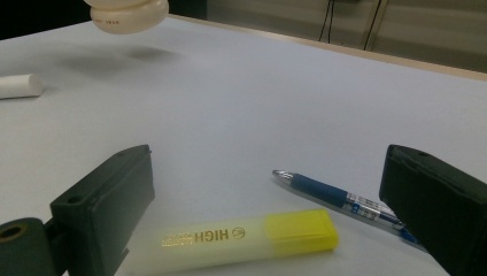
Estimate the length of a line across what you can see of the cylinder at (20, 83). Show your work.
Real size: about 2.4 cm
Edge pixels: (20, 75), (22, 97)
Apparent size = sqrt((22 - 20)^2 + (97 - 75)^2) = 22 px
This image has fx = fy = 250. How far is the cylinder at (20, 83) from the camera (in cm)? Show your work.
Distance from the camera = focal length * real size / apparent size = 250 * 2.4 / 22 = 27.3 cm
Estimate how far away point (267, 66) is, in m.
0.361
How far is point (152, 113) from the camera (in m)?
0.262
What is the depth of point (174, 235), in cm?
14.0
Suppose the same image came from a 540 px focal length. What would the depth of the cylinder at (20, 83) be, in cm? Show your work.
Distance from the camera = focal length * real size / apparent size = 540 * 2.4 / 22 = 58.9 cm
